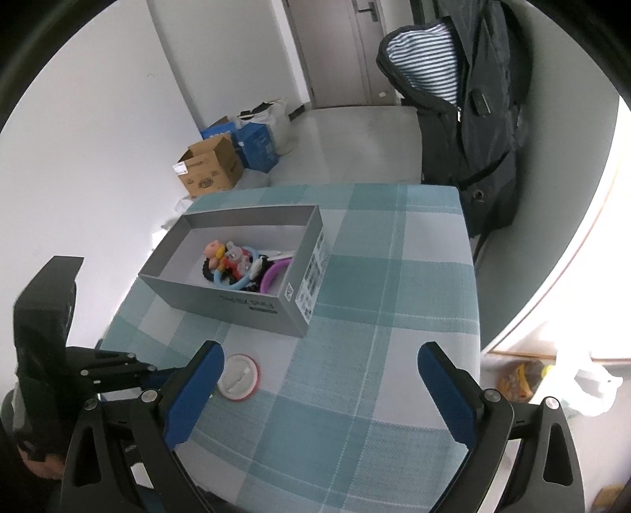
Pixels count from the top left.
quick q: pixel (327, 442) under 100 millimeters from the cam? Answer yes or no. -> No.
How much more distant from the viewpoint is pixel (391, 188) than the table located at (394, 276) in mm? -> About 86 millimeters.
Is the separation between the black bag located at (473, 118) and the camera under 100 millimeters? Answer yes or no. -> No.
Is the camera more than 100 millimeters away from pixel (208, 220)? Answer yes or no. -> Yes.
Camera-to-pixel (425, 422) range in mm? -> About 134 millimeters.
